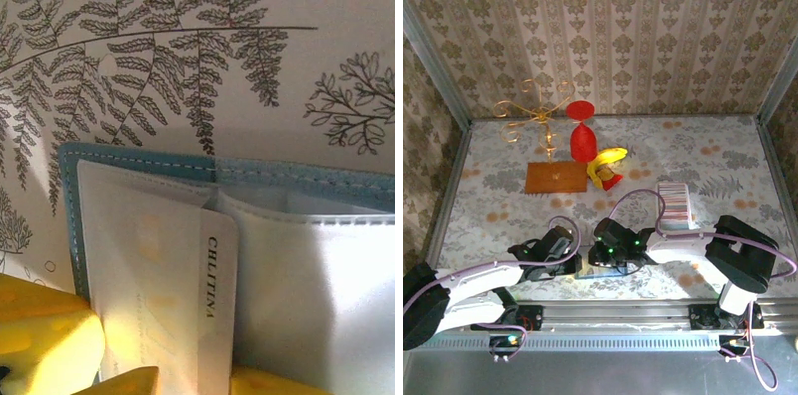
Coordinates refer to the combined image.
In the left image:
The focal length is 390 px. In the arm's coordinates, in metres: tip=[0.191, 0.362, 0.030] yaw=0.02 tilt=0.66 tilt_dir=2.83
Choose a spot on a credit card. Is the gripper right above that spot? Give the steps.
Credit card: at (216, 298)
Spot straight below the gripper: (193, 384)
Offset right in the picture ≈ 0.007 m
Offset up in the picture ≈ 0.024 m
Picture right, in the arm's axes = (cos(yaw), sin(yaw)) = (cos(0.02), sin(0.02)) = (1.000, 0.020)
Picture up, in the arm's axes = (-sin(yaw), cos(yaw)) = (-0.020, 1.000)
Move = offset right × picture right + offset up × picture up = 0.007 × (1.000, 0.020) + 0.024 × (-0.020, 1.000) = (0.007, 0.024) m
New position = tip + move = (0.191, 0.362) + (0.007, 0.024) = (0.198, 0.386) m
Length of the move = √(0.007² + 0.024²) = 0.025 m
Lined up (within 0.02 m)? 0.025 ≥ 0.02, so no
